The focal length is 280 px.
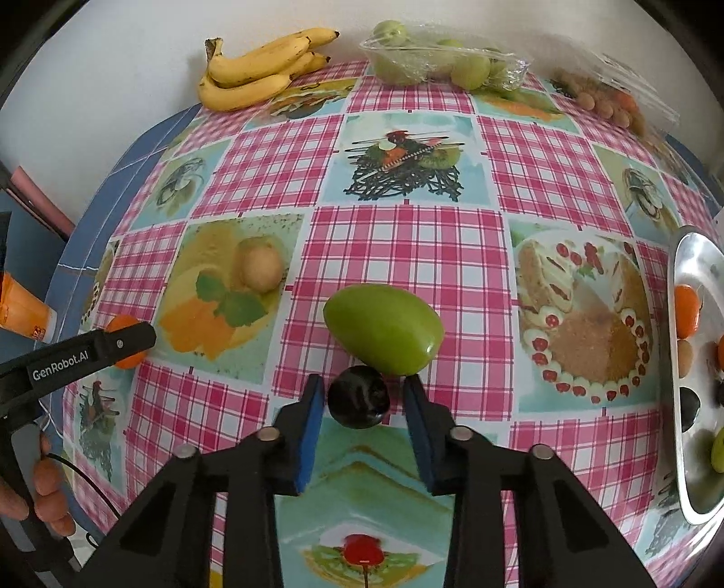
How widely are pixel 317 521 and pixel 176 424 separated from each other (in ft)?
0.346

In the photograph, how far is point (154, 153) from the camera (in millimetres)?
306

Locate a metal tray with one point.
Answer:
(692,263)

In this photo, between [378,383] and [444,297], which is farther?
[444,297]

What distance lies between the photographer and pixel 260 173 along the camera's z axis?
20.5 cm

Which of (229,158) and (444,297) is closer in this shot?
(444,297)

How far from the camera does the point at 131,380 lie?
6.13 inches

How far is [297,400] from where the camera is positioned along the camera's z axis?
0.437 feet

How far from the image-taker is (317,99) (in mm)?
244

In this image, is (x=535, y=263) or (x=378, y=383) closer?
(x=378, y=383)

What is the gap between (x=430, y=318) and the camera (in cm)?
10.9

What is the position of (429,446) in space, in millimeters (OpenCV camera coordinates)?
(21, 41, 75)

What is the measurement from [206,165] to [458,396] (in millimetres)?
309

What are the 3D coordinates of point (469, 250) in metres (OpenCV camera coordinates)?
(0.062, -0.034, 0.147)

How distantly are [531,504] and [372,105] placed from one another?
0.999 feet

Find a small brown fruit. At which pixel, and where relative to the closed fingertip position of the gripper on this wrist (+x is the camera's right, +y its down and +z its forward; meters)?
(259,269), offset (-0.057, -0.059, 0.016)

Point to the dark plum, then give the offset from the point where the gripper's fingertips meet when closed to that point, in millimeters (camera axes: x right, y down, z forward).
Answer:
[359,396], offset (-1, -2, -20)

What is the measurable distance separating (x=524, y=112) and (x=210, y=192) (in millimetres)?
317

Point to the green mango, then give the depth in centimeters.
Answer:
[382,329], 10.8 centimeters

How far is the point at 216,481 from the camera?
61 millimetres

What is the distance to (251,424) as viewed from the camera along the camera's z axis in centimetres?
13.1
